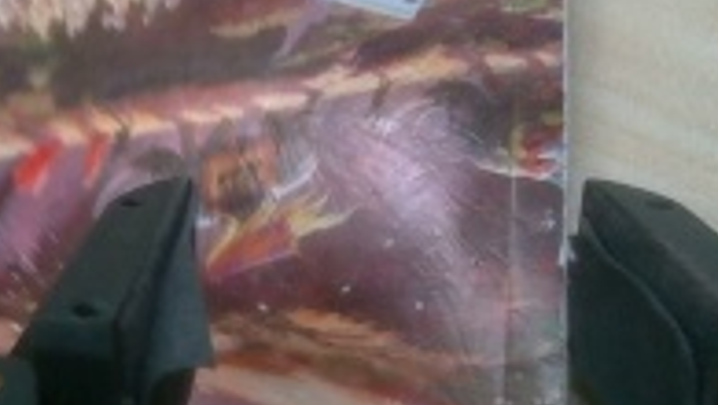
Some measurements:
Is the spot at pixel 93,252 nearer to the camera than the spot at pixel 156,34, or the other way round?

spot at pixel 93,252

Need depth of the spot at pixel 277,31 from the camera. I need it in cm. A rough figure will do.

14

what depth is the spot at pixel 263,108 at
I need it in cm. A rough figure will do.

13

